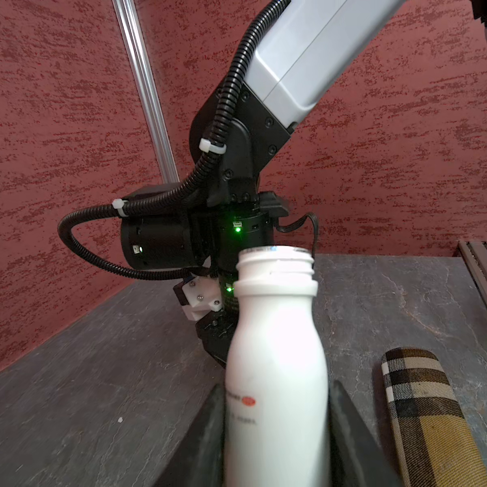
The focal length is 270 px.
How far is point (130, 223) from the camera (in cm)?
22.4
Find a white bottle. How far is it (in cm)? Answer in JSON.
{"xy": [277, 443], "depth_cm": 7.4}
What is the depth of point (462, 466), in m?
0.202
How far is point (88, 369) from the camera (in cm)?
41.2
